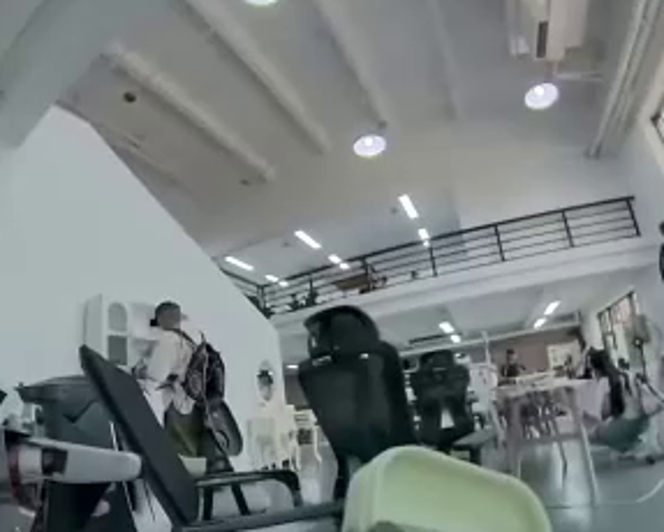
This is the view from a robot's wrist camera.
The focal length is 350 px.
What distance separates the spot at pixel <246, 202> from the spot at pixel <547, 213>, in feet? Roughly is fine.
About 19 feet
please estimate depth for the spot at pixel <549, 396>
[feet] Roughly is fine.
About 6 feet
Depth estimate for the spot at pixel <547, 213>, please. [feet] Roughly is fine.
About 18 feet
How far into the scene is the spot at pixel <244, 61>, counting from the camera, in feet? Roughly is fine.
About 17 feet
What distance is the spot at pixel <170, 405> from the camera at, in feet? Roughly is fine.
About 7 feet
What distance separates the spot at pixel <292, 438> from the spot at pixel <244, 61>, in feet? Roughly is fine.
About 18 feet
